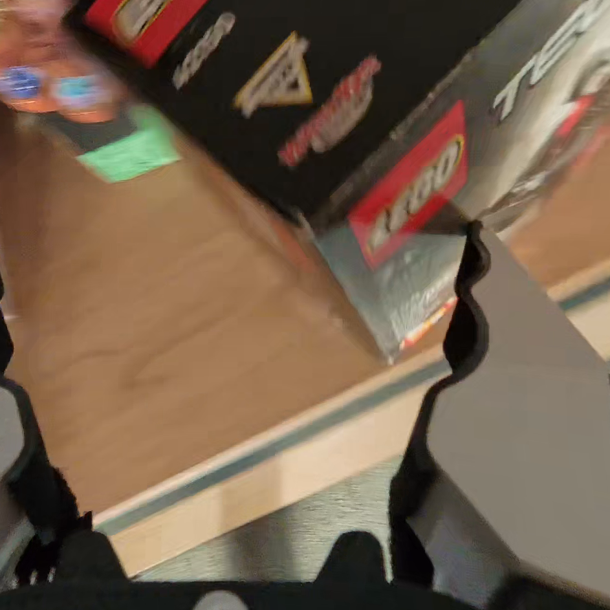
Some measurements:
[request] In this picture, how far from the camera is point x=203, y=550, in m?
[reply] 0.883 m or so.
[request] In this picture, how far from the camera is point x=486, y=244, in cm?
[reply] Around 12.1 cm.
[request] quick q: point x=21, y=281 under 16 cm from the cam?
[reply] No
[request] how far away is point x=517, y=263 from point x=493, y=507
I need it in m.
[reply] Roughly 0.061 m in a straight line.
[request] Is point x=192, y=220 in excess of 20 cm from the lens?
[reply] Yes
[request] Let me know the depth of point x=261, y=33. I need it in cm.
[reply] Its depth is about 9.8 cm.
